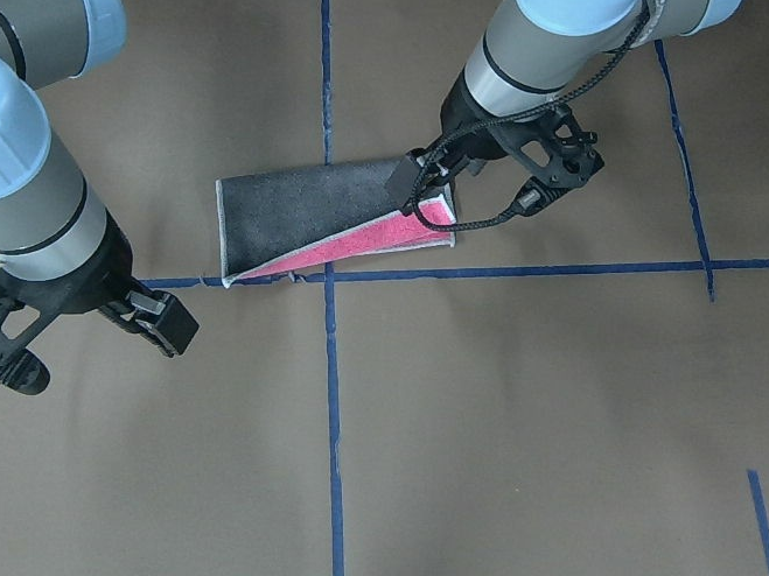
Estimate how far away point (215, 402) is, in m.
0.78
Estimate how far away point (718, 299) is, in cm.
84.4
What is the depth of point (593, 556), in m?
0.74
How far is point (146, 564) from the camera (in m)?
0.72
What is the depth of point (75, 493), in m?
0.74
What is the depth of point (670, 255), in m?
0.86
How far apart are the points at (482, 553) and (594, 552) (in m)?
0.10
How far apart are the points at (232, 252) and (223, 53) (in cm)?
25.0
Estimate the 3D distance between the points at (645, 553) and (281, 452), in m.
0.35
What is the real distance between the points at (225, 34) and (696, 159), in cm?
56.1
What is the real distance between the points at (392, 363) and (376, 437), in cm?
7.4
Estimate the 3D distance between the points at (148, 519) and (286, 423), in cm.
14.8
